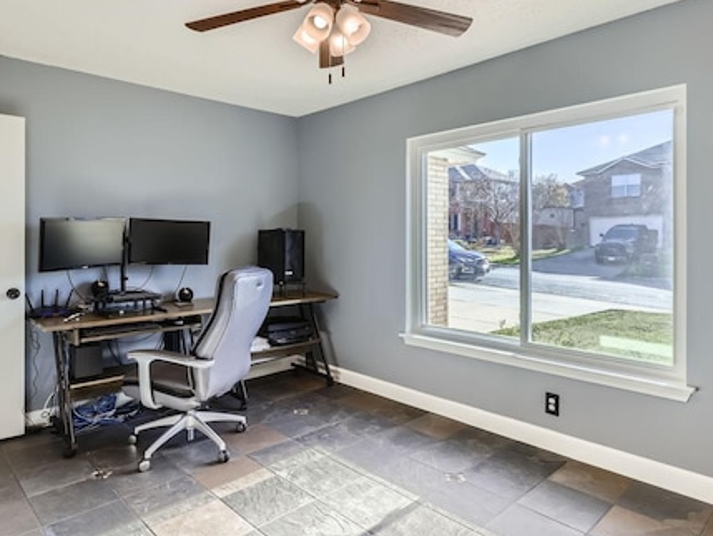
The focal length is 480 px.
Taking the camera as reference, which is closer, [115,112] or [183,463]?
[183,463]

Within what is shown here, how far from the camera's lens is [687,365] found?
2457mm

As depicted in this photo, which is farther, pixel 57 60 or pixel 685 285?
pixel 57 60

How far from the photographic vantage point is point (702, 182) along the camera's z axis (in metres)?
2.35

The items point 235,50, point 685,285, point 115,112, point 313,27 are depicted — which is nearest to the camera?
point 313,27

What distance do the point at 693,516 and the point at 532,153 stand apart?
6.90 feet

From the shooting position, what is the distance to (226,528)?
2216 millimetres

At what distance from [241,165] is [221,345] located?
2135 mm

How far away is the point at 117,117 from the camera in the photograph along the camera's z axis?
142 inches

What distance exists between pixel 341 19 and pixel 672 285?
2145mm

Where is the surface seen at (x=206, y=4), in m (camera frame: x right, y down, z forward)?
(-0.77, -1.37, 2.39)

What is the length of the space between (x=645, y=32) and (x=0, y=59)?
397cm

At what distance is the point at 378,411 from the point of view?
364 cm

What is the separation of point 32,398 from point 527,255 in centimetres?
351

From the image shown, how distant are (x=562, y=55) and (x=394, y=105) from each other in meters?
1.38

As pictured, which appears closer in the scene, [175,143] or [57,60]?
[57,60]

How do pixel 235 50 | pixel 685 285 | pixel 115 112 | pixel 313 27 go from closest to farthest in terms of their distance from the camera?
pixel 313 27 → pixel 685 285 → pixel 235 50 → pixel 115 112

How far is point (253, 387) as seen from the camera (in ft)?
13.8

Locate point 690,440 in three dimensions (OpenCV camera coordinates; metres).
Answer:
(1.68, 0.86, 2.44)

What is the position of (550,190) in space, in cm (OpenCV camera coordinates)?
(124, -50, 303)

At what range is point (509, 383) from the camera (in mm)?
3167

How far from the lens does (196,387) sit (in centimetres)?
278

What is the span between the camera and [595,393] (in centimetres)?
276
